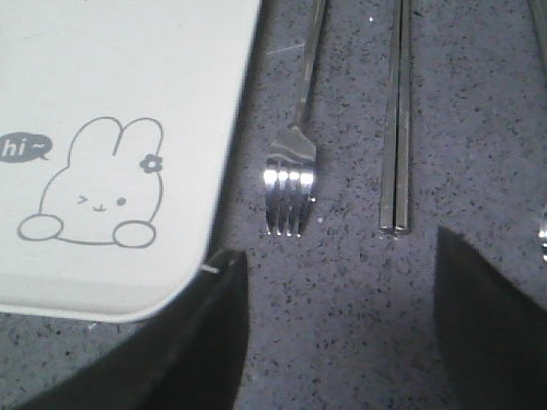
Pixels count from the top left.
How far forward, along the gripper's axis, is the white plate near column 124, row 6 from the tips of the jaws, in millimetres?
Still 238 millimetres.

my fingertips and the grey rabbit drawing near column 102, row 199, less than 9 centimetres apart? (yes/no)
no

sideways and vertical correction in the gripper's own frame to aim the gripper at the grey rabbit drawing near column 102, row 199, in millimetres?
You'd move 118 millimetres to the left and 51 millimetres down.

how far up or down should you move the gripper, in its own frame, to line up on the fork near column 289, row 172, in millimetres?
The up/down offset of the fork near column 289, row 172 from the tool axis, in gripper coordinates, is 40 millimetres down.

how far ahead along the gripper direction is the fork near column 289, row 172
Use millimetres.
Close to 149 millimetres.

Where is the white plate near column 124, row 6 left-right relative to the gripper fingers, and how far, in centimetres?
Looks like 13.2 centimetres to the left.

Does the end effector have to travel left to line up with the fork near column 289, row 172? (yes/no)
yes

